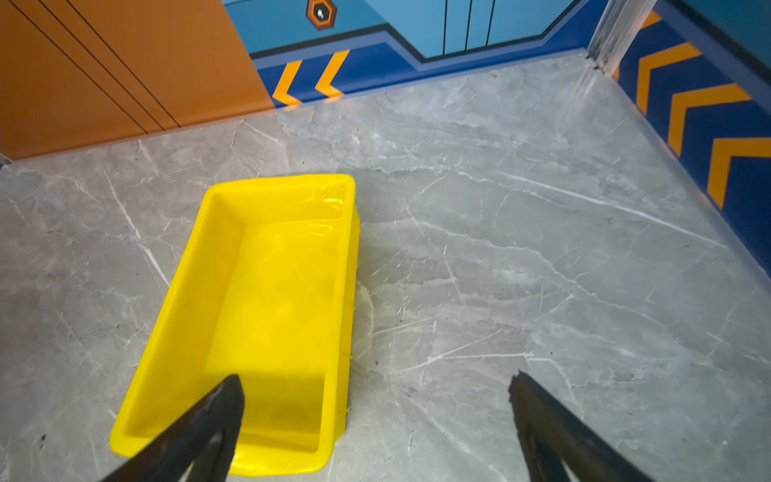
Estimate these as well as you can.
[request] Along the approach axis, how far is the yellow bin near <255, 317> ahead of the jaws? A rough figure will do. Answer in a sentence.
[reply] Looking down the gripper's axis, the fingertips are behind the yellow bin near <255, 317> by 18 cm.
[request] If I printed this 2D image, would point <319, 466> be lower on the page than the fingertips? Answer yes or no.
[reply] Yes.
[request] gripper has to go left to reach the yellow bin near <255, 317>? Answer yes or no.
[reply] Yes
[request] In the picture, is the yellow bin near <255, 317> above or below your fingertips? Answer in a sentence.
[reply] In the picture, the yellow bin near <255, 317> is above the fingertips.
